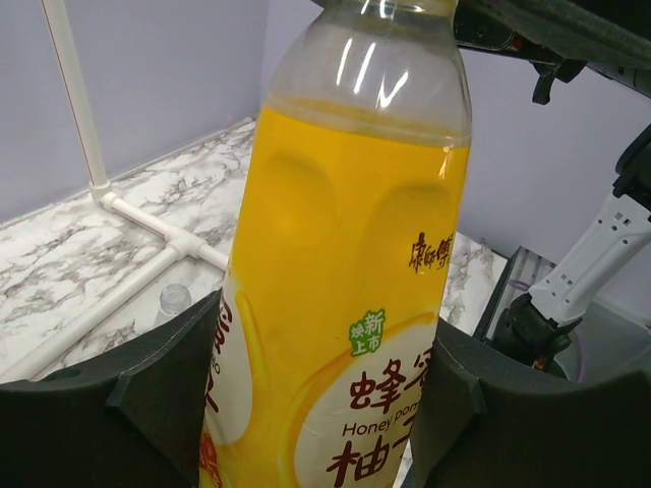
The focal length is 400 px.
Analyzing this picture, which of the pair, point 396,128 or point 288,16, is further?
point 288,16

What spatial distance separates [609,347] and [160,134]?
974mm

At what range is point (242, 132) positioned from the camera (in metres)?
0.991

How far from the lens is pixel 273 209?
0.083m

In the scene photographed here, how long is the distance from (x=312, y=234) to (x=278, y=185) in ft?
0.040

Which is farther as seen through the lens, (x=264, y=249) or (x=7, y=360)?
(x=7, y=360)

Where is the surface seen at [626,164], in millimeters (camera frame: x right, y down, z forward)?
(321, -92, 426)

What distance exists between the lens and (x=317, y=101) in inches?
3.04

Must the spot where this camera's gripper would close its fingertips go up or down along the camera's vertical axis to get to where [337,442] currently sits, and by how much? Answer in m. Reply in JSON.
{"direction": "down", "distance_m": 0.026}

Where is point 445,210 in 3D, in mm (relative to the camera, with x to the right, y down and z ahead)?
(25, -8, 87)

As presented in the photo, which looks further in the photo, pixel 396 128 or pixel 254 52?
pixel 254 52

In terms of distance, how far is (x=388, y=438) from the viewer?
98 millimetres

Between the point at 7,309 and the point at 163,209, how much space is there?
0.937ft

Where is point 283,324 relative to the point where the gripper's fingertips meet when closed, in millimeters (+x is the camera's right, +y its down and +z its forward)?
(-3, -3, -63)

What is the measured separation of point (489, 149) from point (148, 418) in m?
0.852

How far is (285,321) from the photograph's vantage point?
85mm

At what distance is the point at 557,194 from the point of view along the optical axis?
30.92 inches

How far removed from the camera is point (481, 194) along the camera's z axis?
2.857 feet

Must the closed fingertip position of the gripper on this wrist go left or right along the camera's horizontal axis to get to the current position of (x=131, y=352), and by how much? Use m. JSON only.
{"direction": "left", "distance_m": 0.037}

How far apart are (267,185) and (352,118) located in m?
0.022

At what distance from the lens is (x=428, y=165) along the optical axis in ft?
0.265

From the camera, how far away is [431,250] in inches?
3.47

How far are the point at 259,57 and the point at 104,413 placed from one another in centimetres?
104.4

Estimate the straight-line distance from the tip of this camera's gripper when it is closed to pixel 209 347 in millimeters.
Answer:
44

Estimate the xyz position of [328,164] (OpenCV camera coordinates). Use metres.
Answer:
(0.000, -0.016, 0.077)

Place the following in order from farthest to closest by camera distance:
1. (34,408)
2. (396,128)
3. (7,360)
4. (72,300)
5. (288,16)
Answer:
1. (288,16)
2. (72,300)
3. (7,360)
4. (396,128)
5. (34,408)

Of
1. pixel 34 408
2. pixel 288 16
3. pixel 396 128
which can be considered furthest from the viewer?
pixel 288 16
